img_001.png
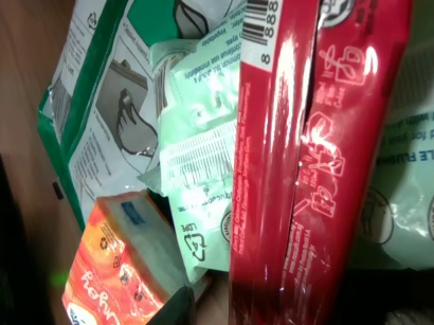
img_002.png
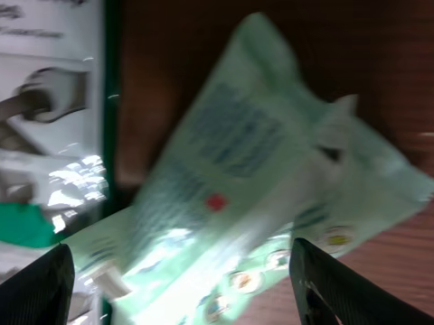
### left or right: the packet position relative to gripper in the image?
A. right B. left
B

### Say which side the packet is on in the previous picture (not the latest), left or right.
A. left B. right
A

